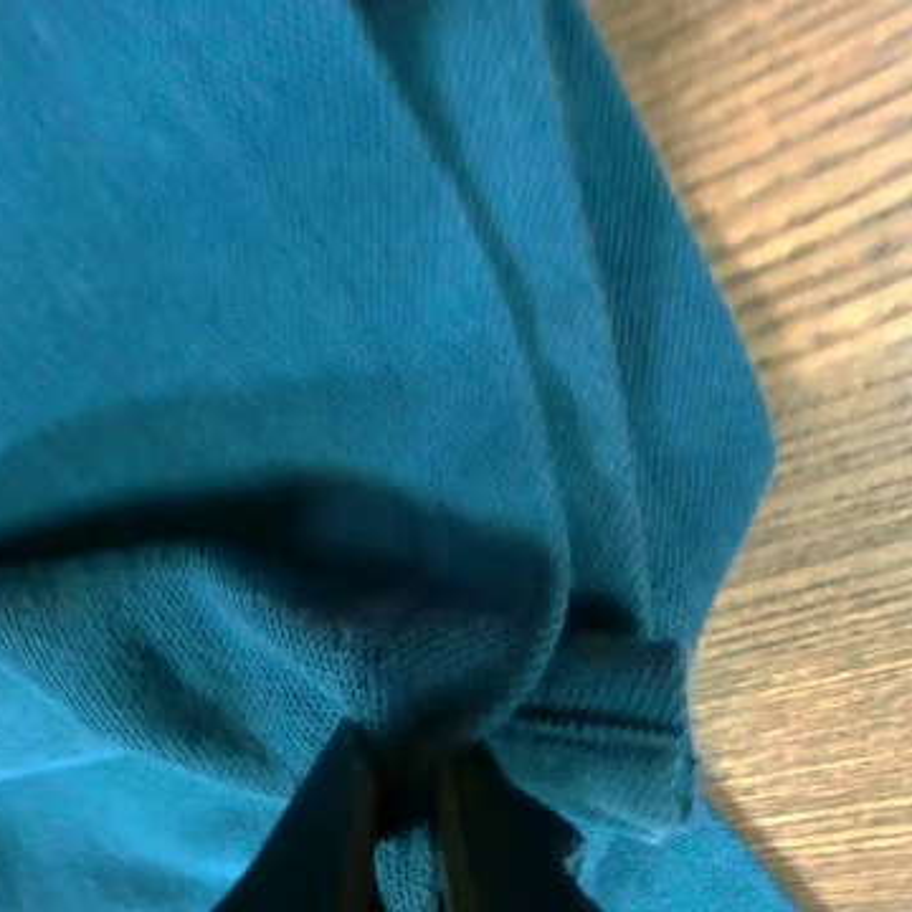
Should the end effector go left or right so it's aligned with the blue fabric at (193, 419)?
left

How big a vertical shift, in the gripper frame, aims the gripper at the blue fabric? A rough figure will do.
Moving 2 centimeters up aligns it.

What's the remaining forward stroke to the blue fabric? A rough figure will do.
Roughly 5 centimeters.

